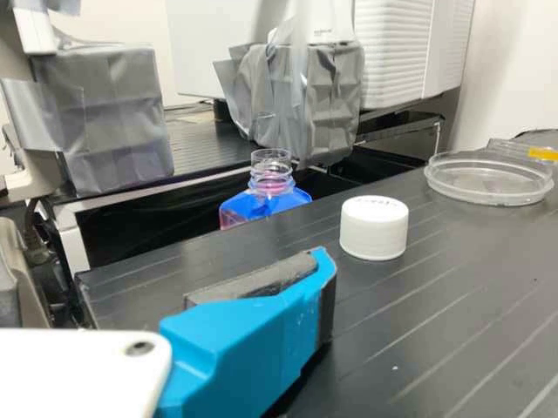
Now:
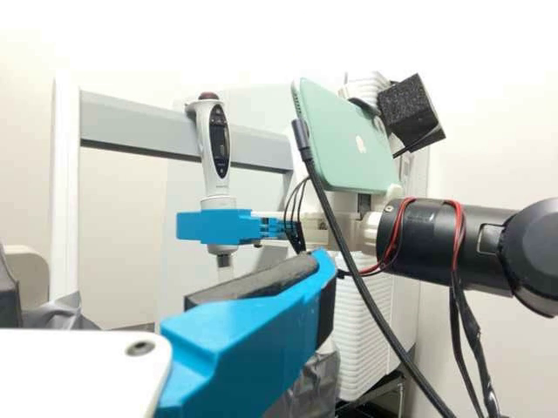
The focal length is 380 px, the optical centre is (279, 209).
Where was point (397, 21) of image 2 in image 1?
out of view
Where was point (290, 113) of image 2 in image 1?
out of view
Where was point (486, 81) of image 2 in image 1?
out of view
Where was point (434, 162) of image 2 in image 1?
out of view
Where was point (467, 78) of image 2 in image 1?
out of view
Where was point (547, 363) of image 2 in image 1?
out of view
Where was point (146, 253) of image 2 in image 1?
[164, 39]
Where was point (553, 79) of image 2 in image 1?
out of view
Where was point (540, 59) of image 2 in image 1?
out of view
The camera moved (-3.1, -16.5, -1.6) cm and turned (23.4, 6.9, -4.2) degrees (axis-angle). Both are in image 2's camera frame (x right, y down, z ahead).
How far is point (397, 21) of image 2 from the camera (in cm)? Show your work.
In image 1: out of view, so can't triangulate
Depth by eye ≈ 83.2 cm
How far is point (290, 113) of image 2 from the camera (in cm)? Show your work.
In image 1: out of view, so can't triangulate
Depth by eye ≈ 54.0 cm
